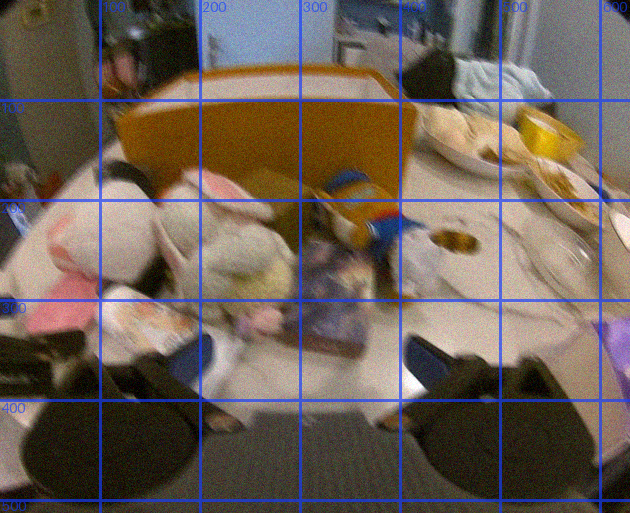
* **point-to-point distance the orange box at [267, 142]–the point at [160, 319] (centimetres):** 17.6
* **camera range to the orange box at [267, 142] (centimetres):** 25.1
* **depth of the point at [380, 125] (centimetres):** 24.0
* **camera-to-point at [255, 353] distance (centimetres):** 19.9
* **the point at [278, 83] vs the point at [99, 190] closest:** point at [99, 190]
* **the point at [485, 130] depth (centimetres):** 41.1
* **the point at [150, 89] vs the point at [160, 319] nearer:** point at [160, 319]
